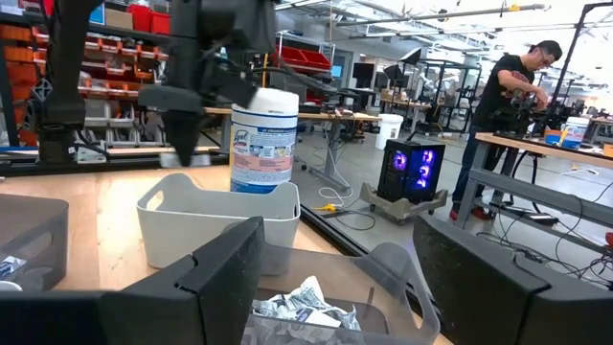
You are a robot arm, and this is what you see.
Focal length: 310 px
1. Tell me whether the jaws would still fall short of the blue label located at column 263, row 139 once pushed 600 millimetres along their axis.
No
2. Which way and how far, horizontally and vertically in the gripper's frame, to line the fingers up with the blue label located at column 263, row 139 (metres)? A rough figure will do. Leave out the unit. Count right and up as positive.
(-0.08, -0.07)
